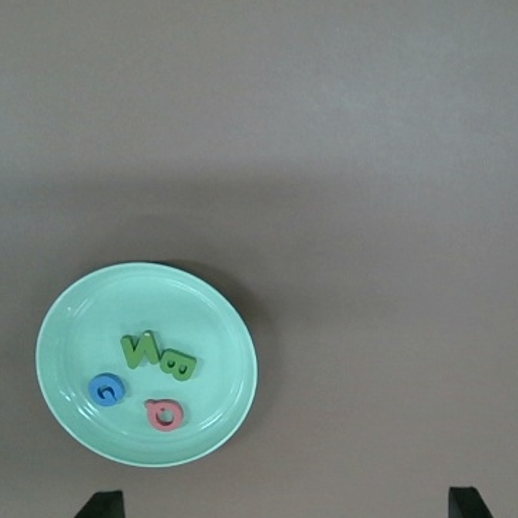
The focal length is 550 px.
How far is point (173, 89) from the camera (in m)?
0.458
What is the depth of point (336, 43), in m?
0.452
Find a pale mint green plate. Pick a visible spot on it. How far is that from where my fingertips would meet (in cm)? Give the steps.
Where the fingertips would meet: pixel (287, 497), depth ≈ 16.4 cm
Pale mint green plate: pixel (129, 299), depth ≈ 49.9 cm
Forward = object depth - fingertip depth = 49.9 - 16.4 = 33.5 cm
Right of the fingertips ≈ -16.6 cm
Down from the fingertips ≈ -5.9 cm
Distance = sqrt(forward^2 + right^2 + down^2) = sqrt(33.5^2 + (-16.6)^2 + (-5.9)^2) = 37.8 cm
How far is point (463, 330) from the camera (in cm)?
51.9
